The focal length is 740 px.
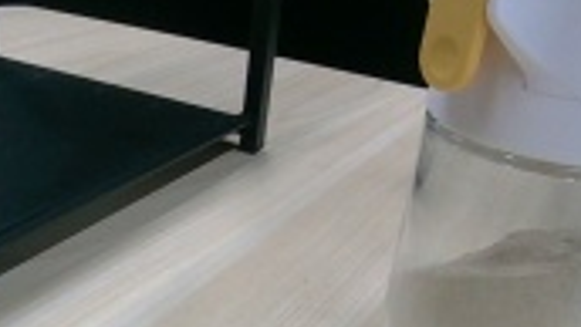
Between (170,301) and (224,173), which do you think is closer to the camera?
(170,301)

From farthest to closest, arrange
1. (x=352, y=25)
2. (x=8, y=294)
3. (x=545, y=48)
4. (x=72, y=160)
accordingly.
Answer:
(x=352, y=25), (x=72, y=160), (x=8, y=294), (x=545, y=48)

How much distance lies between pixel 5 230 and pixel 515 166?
0.519ft

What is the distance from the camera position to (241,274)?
26.1cm

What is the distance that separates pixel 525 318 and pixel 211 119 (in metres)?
0.21

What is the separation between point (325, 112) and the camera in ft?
1.45

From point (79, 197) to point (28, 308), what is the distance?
5.3cm

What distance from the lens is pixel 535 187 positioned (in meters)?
0.17

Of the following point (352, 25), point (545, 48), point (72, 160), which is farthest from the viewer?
point (352, 25)

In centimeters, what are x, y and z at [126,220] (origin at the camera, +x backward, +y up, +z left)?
(-29.0, -2.3, 6.6)

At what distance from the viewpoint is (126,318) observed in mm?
227

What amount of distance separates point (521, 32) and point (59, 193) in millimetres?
190

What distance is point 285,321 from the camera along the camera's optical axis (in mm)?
237

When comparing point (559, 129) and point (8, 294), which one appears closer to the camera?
point (559, 129)

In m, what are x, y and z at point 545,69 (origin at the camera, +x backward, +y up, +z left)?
(-0.160, 0.019, -0.051)

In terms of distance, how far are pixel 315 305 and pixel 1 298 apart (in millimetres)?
105

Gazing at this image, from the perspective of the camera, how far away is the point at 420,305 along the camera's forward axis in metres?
0.20

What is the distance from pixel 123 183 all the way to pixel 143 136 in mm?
64

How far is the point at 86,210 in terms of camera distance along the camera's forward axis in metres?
0.29

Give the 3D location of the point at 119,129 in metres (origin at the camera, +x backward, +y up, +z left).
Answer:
(-0.351, 0.016, 0.083)

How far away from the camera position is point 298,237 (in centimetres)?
29.3

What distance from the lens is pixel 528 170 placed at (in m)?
0.17

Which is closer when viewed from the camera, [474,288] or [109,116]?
[474,288]
